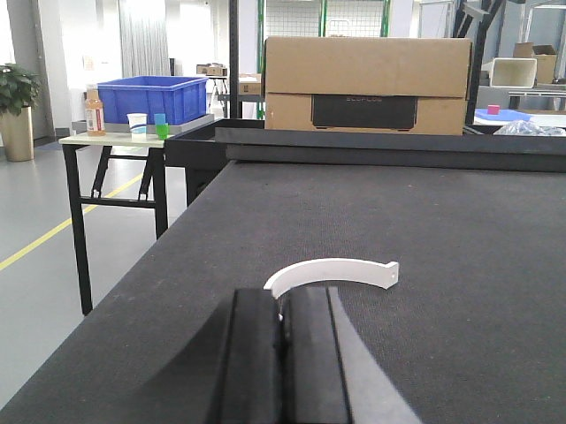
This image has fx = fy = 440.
right or left: where does the white curved strip near (382, 276) have to go to get to the bottle near (93, 105)?
=> left
The cardboard box near (327, 84) is the goal; which way does the blue bin near (178, 97) move relative to the camera: farther or closer?
=> closer
On the image's horizontal axis, does the blue bin near (178, 97) fall left or right of the bottle near (93, 105)?
=> right
which direction does the cardboard box near (327, 84) need to be dragged to reach the blue bin near (178, 97), right or left?
=> left
The cardboard box near (327, 84) doesn't move, so does the white curved strip near (382, 276) have to travel farther from the camera or closer to the camera to get to it?
=> farther
